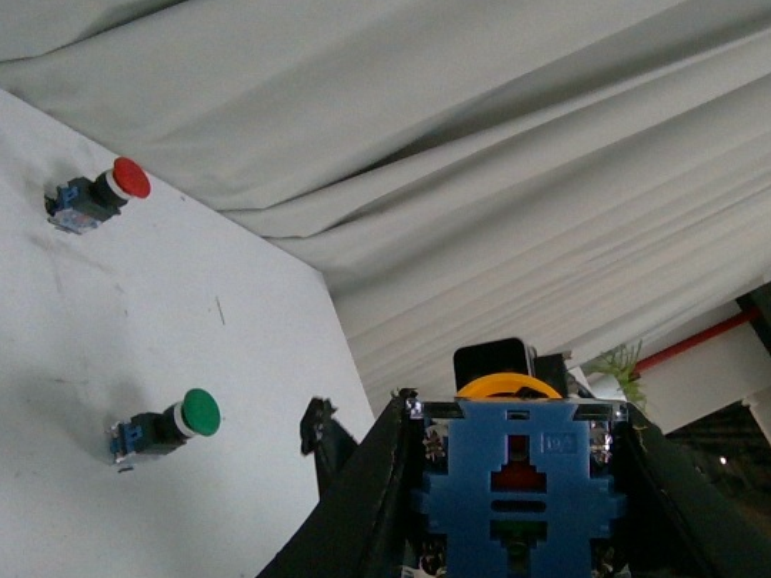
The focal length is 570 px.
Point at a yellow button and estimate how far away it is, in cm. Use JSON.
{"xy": [514, 501], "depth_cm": 8.4}
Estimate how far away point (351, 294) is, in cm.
112.5
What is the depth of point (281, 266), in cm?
91.3
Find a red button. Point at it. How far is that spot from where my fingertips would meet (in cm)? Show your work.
Where the fingertips would meet: at (504, 400), depth ~ 10.2 cm
Red button: at (99, 194), depth ~ 47.3 cm
Ahead = object depth - fingertip depth = 47.3 - 10.2 = 37.1 cm
Right of the fingertips ~ -30.7 cm
Down from the fingertips ~ -9.4 cm
Total distance = sqrt(ahead**2 + right**2 + down**2) = sqrt(37.1**2 + (-30.7)**2 + (-9.4)**2) = 49.1 cm
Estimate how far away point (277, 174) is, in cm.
72.2
